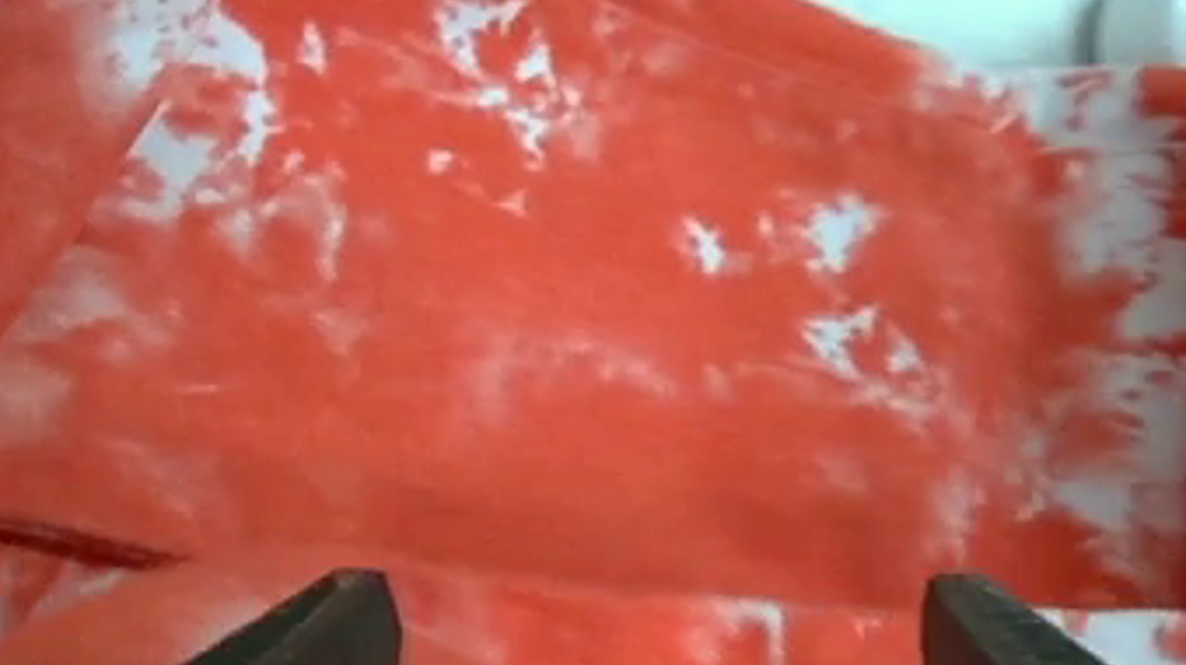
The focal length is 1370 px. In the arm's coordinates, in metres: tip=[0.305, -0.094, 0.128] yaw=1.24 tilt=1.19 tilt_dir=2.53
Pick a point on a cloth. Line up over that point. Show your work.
Cloth: pixel (141, 225)
Spot straight below the gripper: (295, 653)
Gap right in the image ≈ -0.034 m
Gap up in the image ≈ 0.073 m
Image right, in the arm's axes = (cos(yaw), sin(yaw)) = (cos(1.24), sin(1.24)) = (0.325, 0.946)
Image up, in the arm's axes = (-sin(yaw), cos(yaw)) = (-0.946, 0.325)
Move = gap right × image right + gap up × image up = -0.034 × (0.325, 0.946) + 0.073 × (-0.946, 0.325) = (-0.080, -0.008) m
New position = tip + move = (0.305, -0.094) + (-0.080, -0.008) = (0.225, -0.102) m
Distance to move = √((-0.080)² + (-0.008)²) = 0.080 m
Already lined up (within 0.02 m)? 0.080 ≥ 0.02, so no
